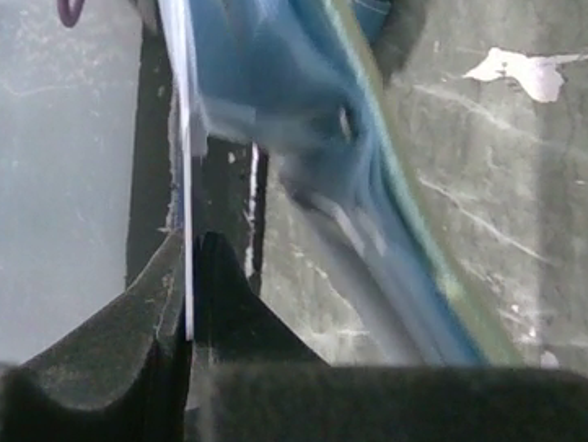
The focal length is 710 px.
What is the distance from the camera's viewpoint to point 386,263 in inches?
4.77

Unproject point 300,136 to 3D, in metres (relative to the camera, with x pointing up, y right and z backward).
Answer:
(0.014, 0.001, -0.119)

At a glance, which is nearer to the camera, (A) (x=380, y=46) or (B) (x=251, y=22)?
(B) (x=251, y=22)

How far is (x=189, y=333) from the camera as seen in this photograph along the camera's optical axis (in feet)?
0.302

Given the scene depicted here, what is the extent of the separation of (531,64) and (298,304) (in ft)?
0.425

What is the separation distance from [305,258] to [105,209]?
0.629ft

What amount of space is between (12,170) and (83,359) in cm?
56.7

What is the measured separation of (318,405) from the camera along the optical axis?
0.033 m

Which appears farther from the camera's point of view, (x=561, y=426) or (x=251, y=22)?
(x=251, y=22)

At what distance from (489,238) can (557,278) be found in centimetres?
2.4

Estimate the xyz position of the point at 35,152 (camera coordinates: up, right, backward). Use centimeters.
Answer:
(5.5, -20.9, -55.1)

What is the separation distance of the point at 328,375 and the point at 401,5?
0.761 feet

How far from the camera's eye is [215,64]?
11.0 cm

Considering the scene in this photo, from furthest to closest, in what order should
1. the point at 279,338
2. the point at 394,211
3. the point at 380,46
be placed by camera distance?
the point at 380,46 > the point at 394,211 > the point at 279,338

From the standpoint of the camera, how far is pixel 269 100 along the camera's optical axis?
116 mm

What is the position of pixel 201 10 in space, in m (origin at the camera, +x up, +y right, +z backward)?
(0.033, -0.015, -0.107)

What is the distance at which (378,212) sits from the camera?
11.8 cm

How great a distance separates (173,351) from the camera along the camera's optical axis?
0.279 ft

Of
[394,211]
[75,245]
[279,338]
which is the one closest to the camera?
[279,338]

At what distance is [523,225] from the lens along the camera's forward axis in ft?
0.686

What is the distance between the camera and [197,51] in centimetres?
10.8

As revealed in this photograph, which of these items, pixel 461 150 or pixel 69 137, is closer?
pixel 461 150

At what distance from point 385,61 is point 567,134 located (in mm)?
77
